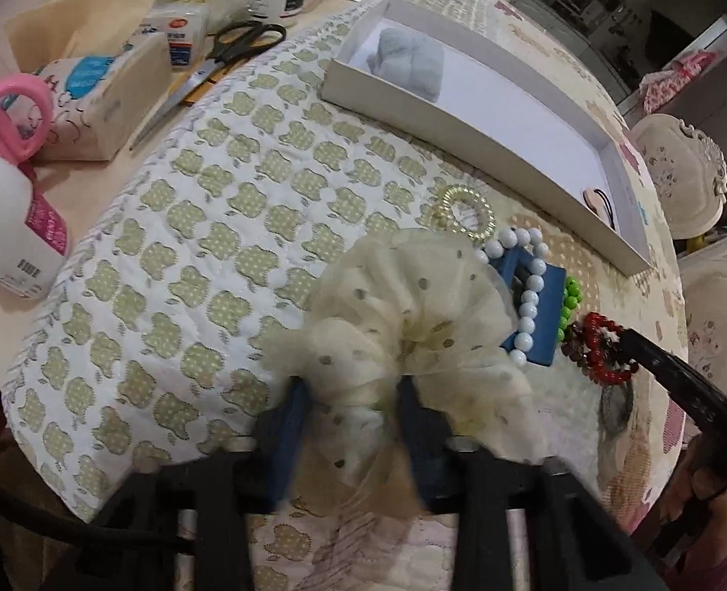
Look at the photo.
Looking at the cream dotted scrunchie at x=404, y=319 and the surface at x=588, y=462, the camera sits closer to the cream dotted scrunchie at x=404, y=319.
